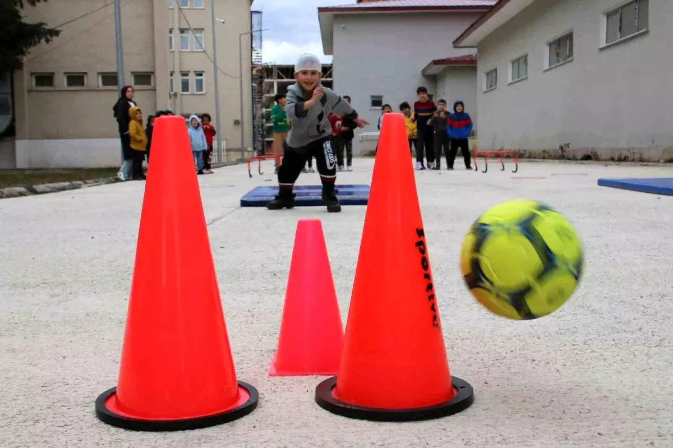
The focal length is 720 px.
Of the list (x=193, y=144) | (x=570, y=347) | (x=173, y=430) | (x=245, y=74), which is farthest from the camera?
(x=245, y=74)

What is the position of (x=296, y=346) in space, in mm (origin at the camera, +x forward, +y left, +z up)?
(2533, 140, -434)

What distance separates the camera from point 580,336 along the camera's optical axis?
290cm

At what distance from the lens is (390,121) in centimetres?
235

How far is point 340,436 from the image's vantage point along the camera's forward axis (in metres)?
1.94

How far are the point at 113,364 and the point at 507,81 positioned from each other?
27.8m

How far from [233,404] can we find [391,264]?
634 millimetres

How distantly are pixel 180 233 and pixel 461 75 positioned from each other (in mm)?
37907

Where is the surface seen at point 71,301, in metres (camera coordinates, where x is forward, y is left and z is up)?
(3.66, 1.35, -0.40)

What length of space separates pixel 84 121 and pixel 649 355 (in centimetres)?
4046

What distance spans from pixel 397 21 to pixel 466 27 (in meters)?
4.21

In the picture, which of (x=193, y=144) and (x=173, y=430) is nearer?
(x=173, y=430)

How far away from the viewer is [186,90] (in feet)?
154

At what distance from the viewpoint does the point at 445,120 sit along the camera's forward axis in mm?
16719

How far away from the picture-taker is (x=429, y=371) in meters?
2.13

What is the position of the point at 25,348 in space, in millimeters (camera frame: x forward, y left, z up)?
(2842, 1232, -493)

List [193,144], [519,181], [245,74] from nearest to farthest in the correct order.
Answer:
1. [519,181]
2. [193,144]
3. [245,74]

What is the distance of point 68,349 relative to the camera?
2.82 metres

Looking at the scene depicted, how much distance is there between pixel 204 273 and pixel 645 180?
8807 millimetres

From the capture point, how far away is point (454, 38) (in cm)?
4162

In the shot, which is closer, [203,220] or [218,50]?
[203,220]

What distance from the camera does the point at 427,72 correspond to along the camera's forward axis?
40.8 meters

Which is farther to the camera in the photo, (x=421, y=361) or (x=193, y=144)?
(x=193, y=144)
